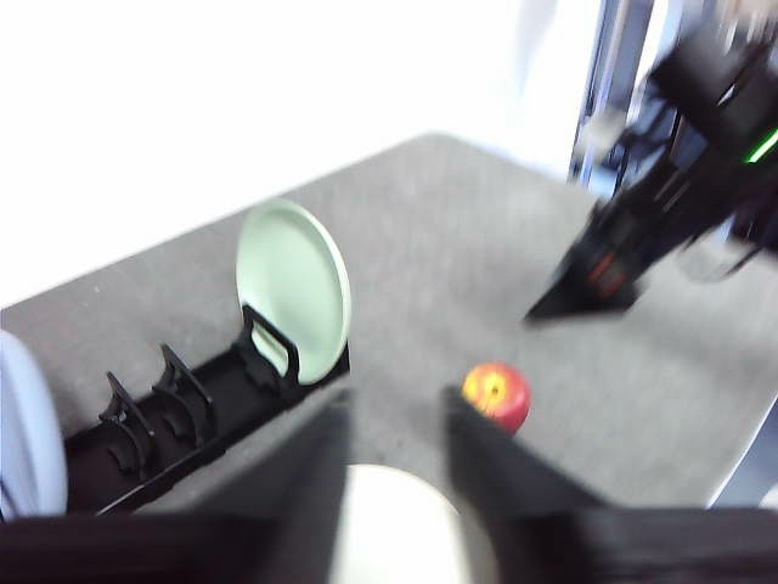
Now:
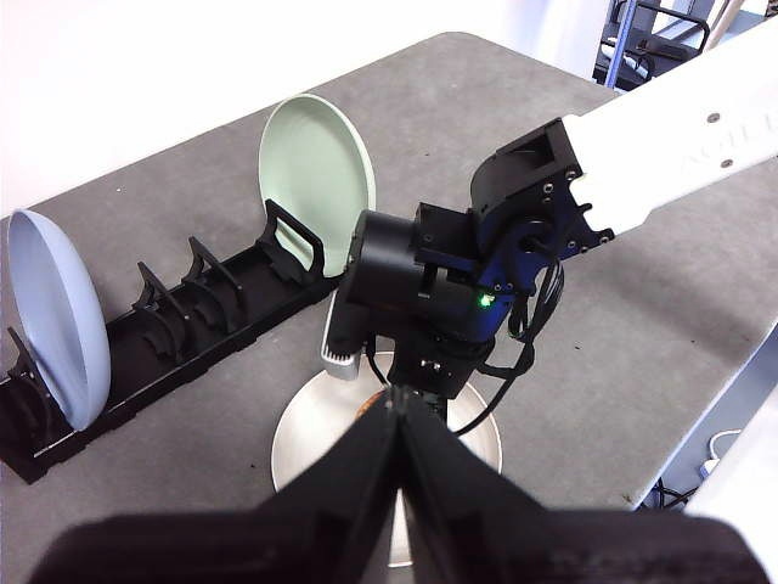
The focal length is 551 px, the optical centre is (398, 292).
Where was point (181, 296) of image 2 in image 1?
[150, 404]
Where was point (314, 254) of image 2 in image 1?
[289, 361]
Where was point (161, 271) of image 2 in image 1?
[132, 377]
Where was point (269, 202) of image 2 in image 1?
[246, 307]
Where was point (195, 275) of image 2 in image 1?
[166, 382]
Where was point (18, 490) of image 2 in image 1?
out of view
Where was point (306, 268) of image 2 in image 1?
[282, 374]
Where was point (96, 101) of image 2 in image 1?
[79, 204]
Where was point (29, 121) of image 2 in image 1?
[10, 224]
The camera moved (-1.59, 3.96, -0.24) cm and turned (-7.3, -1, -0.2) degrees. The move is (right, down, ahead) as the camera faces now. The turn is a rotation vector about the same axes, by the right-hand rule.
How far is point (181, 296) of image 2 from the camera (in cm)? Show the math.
Match in image 1: (150, 404)
Lens distortion: small
With the camera's turn undone = (150, 404) rotated by (7.3, 1, 0.2) degrees = (165, 331)
Shift in y = 331 - 296 = 35 px
Pixels from centre = 331 - 292 = 39 px
Depth = (focal length * move down - pixels from centre * move ahead) / shift = (551 * 3.96 - 39 * (-0.24)) / 35 = (2181.96 - (-9.36)) / 35 = 2191.32 / 35 = 62.6 cm
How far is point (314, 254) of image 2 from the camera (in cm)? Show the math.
Match in image 1: (289, 361)
Lens distortion: small
With the camera's turn undone = (289, 361) rotated by (7.3, 1, 0.2) degrees = (300, 290)
Shift in y = 290 - 254 = 36 px
Pixels from centre = 290 - 292 = -2 px
Depth = (focal length * move down - pixels from centre * move ahead) / shift = (551 * 3.96 - (-2) * (-0.24)) / 36 = (2181.96 - 0.48) / 36 = 2181.48 / 36 = 60.6 cm
